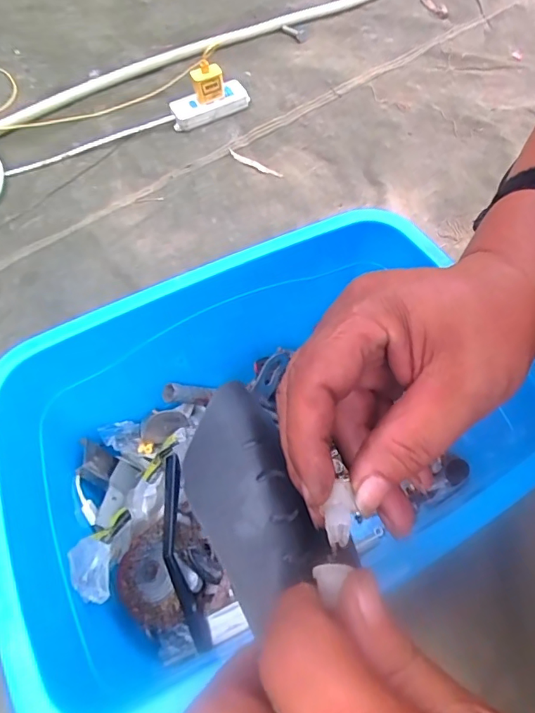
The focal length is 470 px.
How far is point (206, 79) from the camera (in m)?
0.818
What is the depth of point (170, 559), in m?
0.404
